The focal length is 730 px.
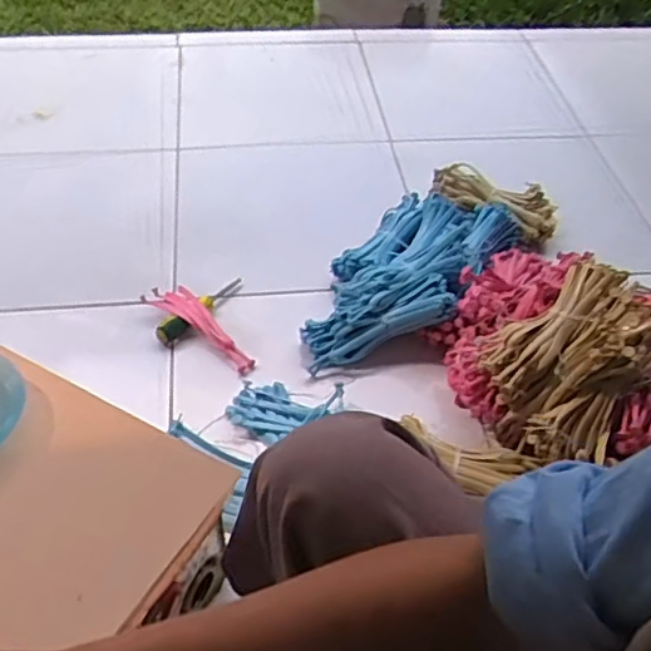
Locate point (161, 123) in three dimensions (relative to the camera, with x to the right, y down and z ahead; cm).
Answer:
(-32.8, -40.3, 147.3)

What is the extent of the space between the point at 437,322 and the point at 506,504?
0.617 meters

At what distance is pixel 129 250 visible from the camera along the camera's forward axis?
139.0 centimetres

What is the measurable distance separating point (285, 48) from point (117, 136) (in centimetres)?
38.3

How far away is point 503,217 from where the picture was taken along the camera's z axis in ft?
3.529

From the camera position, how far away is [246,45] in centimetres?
149.6

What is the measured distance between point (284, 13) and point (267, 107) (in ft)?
2.338

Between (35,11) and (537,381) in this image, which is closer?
(537,381)

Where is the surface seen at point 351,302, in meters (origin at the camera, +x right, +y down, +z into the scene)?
(0.035, -0.029, 0.960)

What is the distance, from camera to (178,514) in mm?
568

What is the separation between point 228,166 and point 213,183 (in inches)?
2.47

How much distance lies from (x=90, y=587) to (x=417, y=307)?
0.549 metres

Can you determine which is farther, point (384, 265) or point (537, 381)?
point (384, 265)

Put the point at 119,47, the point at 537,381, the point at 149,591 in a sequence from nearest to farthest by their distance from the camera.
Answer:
the point at 149,591 → the point at 537,381 → the point at 119,47

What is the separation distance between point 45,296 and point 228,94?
0.557 m

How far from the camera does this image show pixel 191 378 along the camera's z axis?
36.81 inches

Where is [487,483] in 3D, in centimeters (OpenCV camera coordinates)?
(18.0, 17.6, 81.3)

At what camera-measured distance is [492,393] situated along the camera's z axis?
849mm

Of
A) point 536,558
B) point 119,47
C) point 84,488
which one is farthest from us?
point 119,47

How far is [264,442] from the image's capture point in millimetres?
879

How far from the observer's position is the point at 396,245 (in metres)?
1.064

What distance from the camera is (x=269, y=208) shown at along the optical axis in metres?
1.483

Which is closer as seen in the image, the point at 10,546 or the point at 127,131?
the point at 10,546
